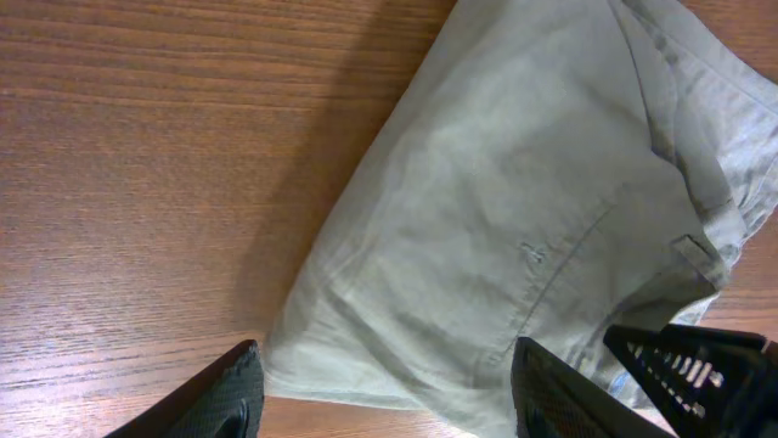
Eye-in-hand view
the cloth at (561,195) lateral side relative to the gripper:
Right
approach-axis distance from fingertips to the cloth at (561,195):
16.8 cm
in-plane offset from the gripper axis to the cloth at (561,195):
11.1 cm to the right, 2.6 cm down
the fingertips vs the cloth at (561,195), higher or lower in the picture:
Lower
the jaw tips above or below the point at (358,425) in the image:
Above
